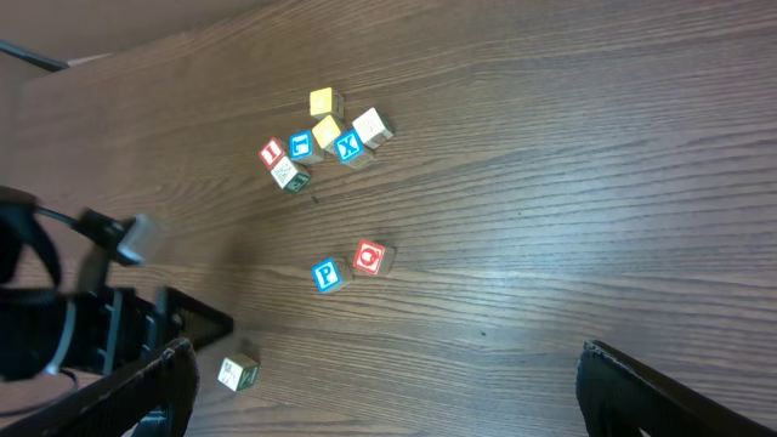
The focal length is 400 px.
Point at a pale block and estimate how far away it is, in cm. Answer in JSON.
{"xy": [328, 105], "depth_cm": 45.6}
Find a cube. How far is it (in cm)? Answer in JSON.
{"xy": [238, 372], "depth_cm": 46.1}
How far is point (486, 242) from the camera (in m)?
0.393
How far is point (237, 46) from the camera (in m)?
0.575
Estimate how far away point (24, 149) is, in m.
0.790
